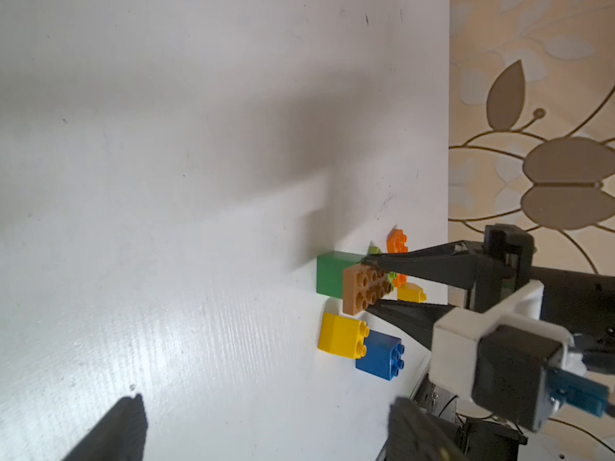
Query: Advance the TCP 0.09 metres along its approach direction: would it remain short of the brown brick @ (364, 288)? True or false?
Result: True.
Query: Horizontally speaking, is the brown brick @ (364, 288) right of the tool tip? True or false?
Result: True.
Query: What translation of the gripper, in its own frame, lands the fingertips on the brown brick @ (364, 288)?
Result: 0.079 metres right, 0.087 metres down, 0.166 metres forward.
